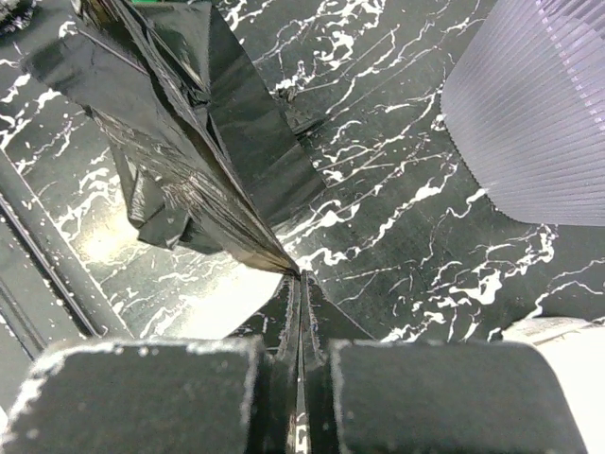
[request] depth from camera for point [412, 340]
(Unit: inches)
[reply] 15.9 in from the camera.
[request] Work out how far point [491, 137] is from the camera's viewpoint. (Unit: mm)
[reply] Looks like 328 mm.
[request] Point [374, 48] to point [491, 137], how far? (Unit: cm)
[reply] I'd say 17.2 cm.
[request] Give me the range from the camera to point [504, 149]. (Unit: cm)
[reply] 32.0 cm from the camera.
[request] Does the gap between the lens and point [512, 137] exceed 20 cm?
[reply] Yes.
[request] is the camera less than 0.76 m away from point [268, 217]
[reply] Yes.
